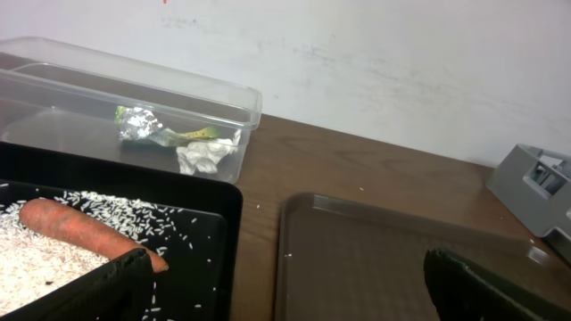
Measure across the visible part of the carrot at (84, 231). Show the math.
Physical size ≈ 13.5 cm
Opposite edges: (22, 207), (168, 265)
Apparent size = √((168 - 22)² + (265 - 207)²) = 157 px
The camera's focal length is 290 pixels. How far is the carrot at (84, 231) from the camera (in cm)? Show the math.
Depth = focal length × physical size / apparent size = 290 × 13.5 / 157 = 24.9 cm
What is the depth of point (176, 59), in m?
0.56
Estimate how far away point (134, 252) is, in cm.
9.1
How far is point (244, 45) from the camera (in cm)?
54.6
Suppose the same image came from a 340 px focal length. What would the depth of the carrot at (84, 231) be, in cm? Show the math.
Depth = focal length × physical size / apparent size = 340 × 13.5 / 157 = 29.2 cm
